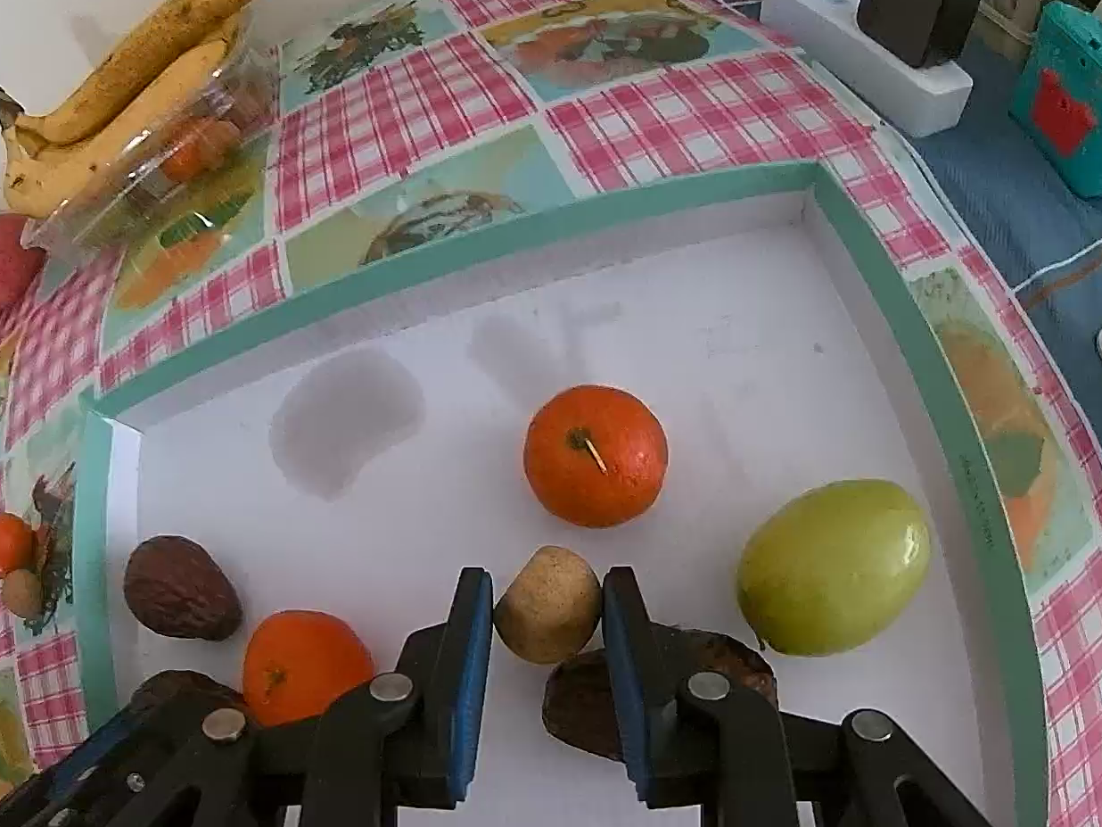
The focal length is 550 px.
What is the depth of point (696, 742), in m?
0.07
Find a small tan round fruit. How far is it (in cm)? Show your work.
Location: (545, 617)
Edges: (512, 581), (591, 635)
Apparent size = √((591 - 512)² + (635 - 581)²) = 96 px
Actual size ≈ 2.2 cm
Distance = focal length · actual size / apparent size = 550 · 2.2 / 96 = 12.6 cm
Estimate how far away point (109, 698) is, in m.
0.14
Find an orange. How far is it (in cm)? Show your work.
Location: (595, 448)
Edges: (523, 456), (667, 456)
Apparent size = 667 - 523 = 144 px
Actual size ≈ 3.6 cm
Distance = focal length · actual size / apparent size = 550 · 3.6 / 144 = 13.8 cm
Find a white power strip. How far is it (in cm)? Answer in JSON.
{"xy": [802, 5], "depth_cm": 18.3}
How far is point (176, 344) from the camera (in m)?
0.21
